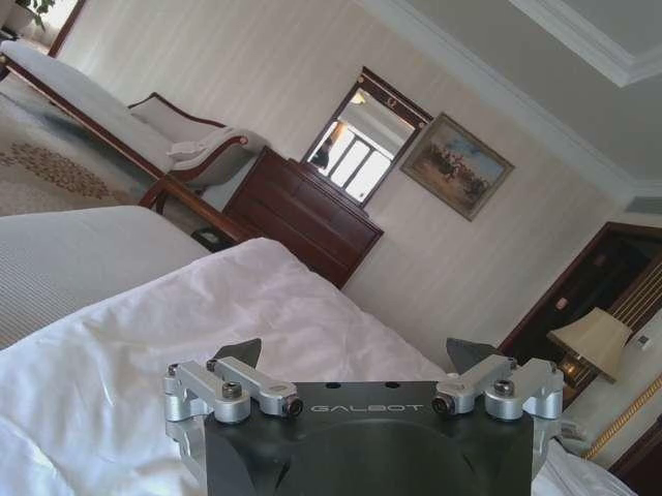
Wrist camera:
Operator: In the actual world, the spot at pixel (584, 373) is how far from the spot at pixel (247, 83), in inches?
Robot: 136.7
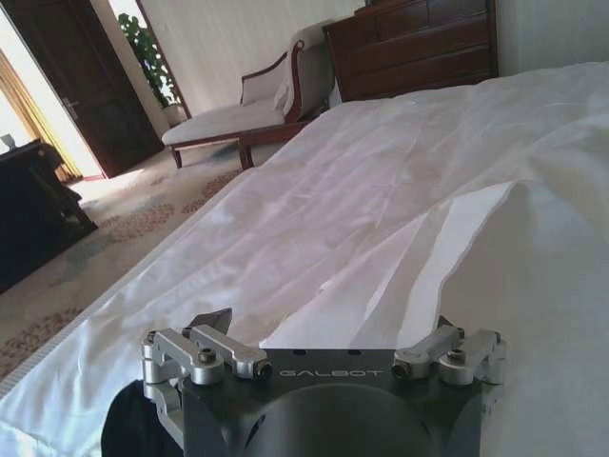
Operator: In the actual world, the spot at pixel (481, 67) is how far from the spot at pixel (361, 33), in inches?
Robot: 35.1
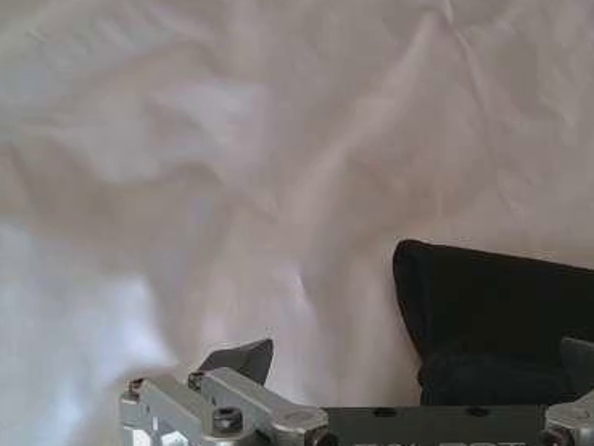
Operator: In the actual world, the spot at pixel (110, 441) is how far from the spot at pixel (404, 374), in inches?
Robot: 5.3
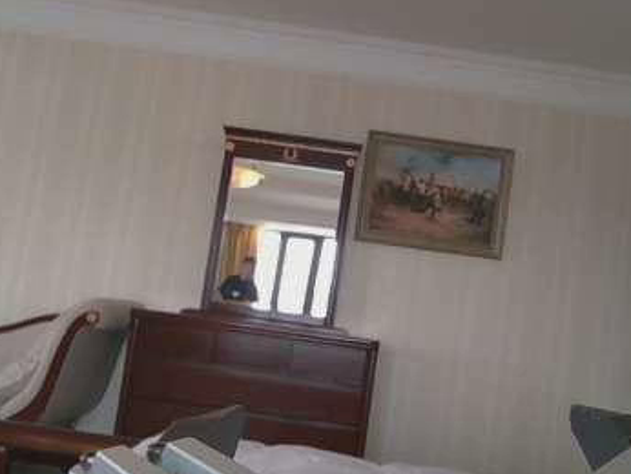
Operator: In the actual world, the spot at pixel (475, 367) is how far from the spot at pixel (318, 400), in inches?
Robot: 37.6
